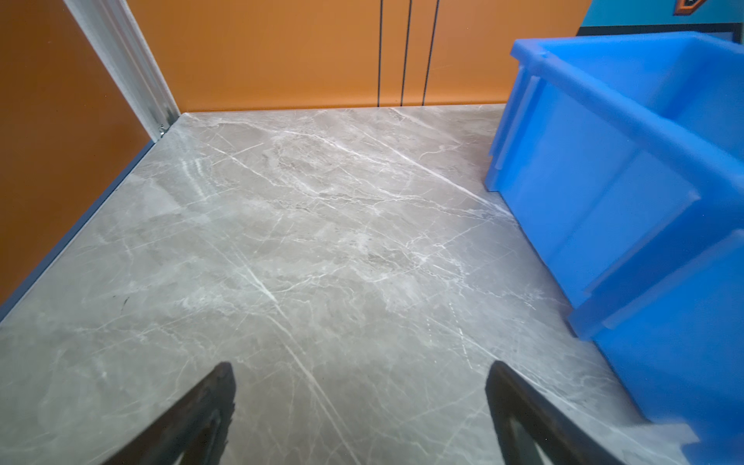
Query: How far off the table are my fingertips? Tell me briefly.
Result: The tips are 7.0cm up.
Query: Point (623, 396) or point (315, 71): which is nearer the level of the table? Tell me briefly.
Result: Point (623, 396) is lower.
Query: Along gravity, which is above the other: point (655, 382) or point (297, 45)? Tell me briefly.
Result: It's point (297, 45).
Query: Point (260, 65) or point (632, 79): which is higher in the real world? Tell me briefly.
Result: It's point (632, 79).
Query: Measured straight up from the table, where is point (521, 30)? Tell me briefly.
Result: It's 7.4cm up.
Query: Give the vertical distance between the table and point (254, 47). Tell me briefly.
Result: It's 6.1cm up.
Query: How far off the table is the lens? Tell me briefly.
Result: It's 17.3cm up.
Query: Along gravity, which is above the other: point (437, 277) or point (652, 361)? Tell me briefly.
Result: It's point (652, 361).
